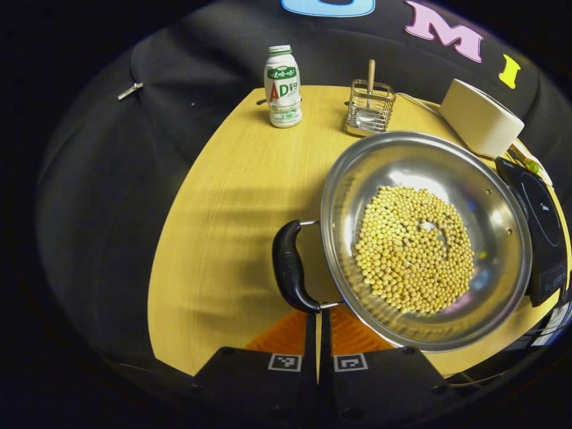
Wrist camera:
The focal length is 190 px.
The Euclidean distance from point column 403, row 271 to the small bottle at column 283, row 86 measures 344 mm.
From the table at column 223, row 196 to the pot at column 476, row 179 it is 366 mm.
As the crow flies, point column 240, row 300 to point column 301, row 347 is 119 mm.
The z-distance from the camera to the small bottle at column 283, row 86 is 247 mm.
